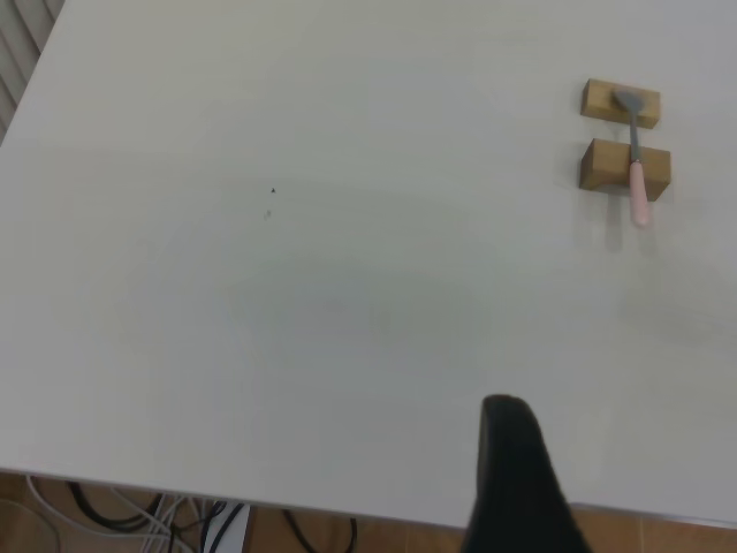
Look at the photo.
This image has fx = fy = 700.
<question>please estimate depth for the surface at (637, 258)
In meters, please. Digits only.</question>
<answer>0.523</answer>
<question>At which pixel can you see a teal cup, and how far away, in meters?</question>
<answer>No teal cup in view</answer>
<question>The surface at (310, 273) or the surface at (260, 519): which one is farther away from the camera?</question>
<answer>surface at (260, 519)</answer>
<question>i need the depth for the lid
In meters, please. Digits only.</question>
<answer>No lid visible</answer>
<question>Find a spoon. Give the pixel, then the depth in meters.</question>
<answer>(633, 173), 0.520 m</answer>
